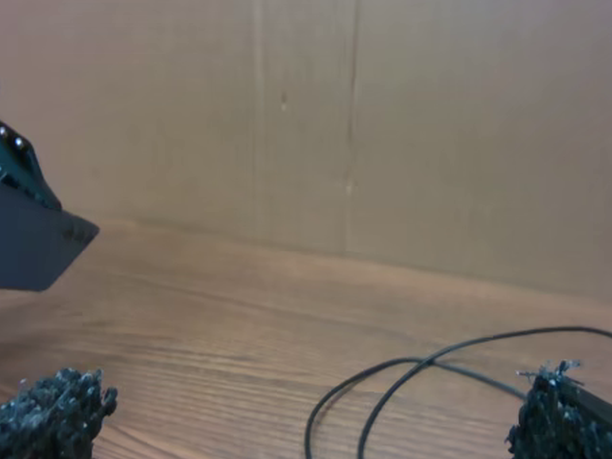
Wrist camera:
Find the distance between the surface at (223, 161) and the camera.
A) 69.5cm
B) 298.5cm
C) 144.1cm
D) 33.6cm
A
Find the distance between the surface at (380, 80) and the camera.
A) 56.8cm
B) 12.0cm
C) 20.1cm
D) 33.8cm
A
Find the distance between the surface at (106, 212) and the camera.
A) 38.2cm
B) 56.1cm
C) 82.4cm
D) 121.0cm
C
Find the distance between the surface at (145, 132) and the camera.
A) 72.5cm
B) 134.9cm
A
Find the distance between the surface at (106, 162) and the camera.
A) 22.3cm
B) 41.7cm
C) 77.8cm
C
Find the distance between the surface at (354, 15) and the camera.
A) 99.7cm
B) 30.2cm
C) 181.0cm
D) 54.9cm
D
